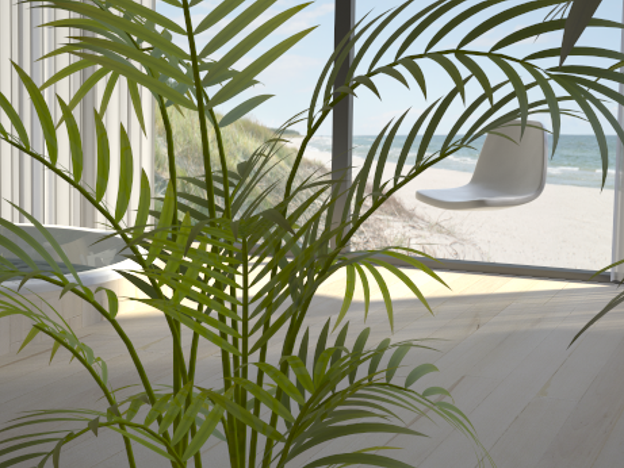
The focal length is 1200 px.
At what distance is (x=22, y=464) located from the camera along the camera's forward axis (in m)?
2.63

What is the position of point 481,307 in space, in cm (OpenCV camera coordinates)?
(62, 27, 437)

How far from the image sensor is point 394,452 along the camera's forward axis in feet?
8.95

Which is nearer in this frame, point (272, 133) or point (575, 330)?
point (575, 330)

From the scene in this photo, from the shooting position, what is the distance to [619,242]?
4768 millimetres

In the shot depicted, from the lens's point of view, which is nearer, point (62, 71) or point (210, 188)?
point (210, 188)

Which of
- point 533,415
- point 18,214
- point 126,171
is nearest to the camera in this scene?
point 126,171

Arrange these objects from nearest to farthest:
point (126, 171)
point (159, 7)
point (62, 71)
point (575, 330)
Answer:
point (126, 171), point (62, 71), point (575, 330), point (159, 7)

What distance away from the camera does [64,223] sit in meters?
5.77

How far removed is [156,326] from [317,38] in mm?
11527

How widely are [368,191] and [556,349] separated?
11.8 m

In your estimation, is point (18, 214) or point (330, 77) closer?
point (330, 77)

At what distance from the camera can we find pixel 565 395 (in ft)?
10.5

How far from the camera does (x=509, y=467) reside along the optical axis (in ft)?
8.64

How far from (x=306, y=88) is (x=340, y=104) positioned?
33.0ft

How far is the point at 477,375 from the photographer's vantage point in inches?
134

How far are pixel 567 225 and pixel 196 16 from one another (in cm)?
536

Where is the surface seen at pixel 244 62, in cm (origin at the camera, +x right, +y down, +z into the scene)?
(-84, -215, 1505)

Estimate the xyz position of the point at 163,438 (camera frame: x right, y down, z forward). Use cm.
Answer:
(-16, 22, 131)

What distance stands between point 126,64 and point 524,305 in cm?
329

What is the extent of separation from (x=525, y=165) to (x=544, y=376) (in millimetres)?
1399

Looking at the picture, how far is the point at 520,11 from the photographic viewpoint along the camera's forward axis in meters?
1.22

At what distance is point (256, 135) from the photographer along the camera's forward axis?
15214 mm
